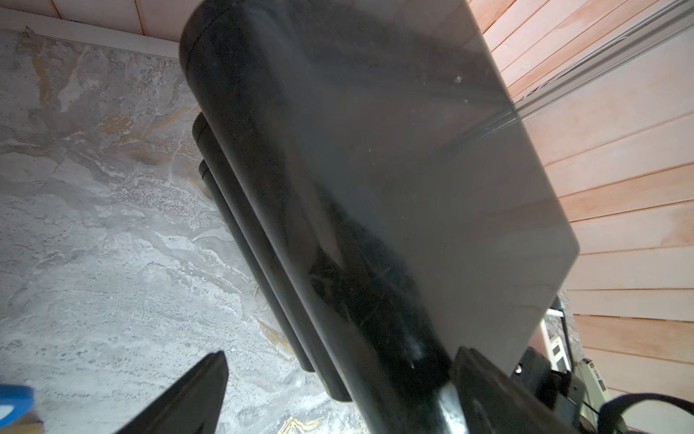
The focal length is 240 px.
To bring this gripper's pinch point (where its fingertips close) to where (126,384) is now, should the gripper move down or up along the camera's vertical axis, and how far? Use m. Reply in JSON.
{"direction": "down", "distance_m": 0.069}

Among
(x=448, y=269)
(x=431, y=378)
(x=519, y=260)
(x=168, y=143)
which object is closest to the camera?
(x=431, y=378)

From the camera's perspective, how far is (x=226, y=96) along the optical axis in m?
0.098

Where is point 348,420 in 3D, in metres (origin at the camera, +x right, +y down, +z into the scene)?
(0.008, 0.198, 0.257)

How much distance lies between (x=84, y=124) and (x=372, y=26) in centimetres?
24.9

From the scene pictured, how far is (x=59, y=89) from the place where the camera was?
204 mm

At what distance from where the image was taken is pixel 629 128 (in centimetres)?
44.2

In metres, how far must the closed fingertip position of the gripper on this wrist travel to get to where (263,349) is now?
0.172

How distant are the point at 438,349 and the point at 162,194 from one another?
249mm

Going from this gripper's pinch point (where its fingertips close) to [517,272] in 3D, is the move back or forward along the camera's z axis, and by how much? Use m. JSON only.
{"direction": "forward", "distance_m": 0.054}

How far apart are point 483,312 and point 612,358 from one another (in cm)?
64.8

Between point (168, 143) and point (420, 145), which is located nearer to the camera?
point (420, 145)

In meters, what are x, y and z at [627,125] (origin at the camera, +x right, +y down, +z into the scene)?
(0.524, -0.164, 0.443)

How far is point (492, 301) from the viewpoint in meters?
0.127

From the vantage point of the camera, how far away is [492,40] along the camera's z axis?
0.377m

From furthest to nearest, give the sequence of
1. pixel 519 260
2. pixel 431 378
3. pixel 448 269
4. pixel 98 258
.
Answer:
pixel 98 258 > pixel 519 260 > pixel 448 269 > pixel 431 378

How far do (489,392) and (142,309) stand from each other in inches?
9.71

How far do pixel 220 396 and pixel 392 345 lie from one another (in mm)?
66

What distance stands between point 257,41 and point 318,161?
0.050 metres

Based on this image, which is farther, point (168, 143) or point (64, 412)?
point (168, 143)

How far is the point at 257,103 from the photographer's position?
0.095m

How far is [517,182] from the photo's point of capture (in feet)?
0.591

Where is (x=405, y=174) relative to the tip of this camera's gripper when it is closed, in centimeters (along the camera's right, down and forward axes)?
(3.1, -7.2, 2.4)

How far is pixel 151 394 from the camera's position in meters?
0.194

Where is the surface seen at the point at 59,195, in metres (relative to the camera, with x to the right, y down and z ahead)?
(-0.224, -0.019, 0.192)

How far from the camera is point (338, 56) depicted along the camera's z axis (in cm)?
11.3

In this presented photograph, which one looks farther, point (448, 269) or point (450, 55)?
point (450, 55)
